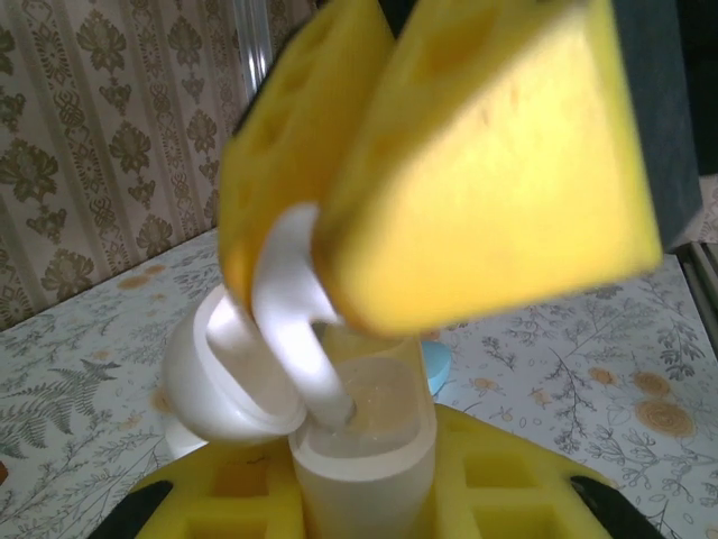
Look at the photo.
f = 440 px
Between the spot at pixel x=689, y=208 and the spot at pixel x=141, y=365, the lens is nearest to the spot at pixel x=689, y=208.
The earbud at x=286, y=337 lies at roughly 5.5 centimeters from the camera.
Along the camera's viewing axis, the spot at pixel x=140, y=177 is 64.3 centimeters out.
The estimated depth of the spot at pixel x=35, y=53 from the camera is 49.6 centimeters.
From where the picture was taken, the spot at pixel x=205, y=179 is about 75.7 centimeters away.
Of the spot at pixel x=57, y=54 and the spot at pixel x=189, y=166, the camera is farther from the spot at pixel x=189, y=166.
